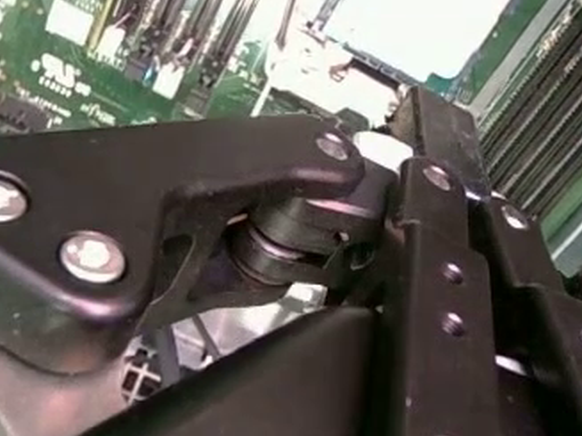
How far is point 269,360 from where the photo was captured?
0.248ft

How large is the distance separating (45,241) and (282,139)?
0.150 ft

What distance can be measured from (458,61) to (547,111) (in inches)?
1.47

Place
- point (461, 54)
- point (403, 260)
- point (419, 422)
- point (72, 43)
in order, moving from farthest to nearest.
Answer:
1. point (72, 43)
2. point (461, 54)
3. point (403, 260)
4. point (419, 422)

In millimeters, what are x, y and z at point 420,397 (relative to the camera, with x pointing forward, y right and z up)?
(69, 13, -17)

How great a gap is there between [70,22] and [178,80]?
4.5 centimetres

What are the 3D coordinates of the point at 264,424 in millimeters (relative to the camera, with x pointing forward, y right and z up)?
(68, -2, -19)

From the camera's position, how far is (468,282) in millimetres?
92

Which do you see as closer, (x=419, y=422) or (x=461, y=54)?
(x=419, y=422)

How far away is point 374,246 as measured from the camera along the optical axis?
11.2cm

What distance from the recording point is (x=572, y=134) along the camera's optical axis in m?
0.23

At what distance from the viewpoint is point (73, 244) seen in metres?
0.07

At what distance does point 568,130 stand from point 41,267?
0.660 feet

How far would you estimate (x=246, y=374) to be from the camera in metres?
0.07

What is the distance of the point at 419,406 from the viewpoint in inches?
2.66

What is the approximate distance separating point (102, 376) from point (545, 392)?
0.171ft

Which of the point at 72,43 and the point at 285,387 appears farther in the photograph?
the point at 72,43

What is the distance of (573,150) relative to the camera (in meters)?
0.23

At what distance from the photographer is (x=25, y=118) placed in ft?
0.86

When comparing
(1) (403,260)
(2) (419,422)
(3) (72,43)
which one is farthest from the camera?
(3) (72,43)

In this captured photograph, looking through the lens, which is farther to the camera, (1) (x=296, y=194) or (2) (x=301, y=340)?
(1) (x=296, y=194)

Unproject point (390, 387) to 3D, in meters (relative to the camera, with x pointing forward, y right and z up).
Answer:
(0.071, 0.010, -0.017)

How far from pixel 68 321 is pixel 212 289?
1.59 inches
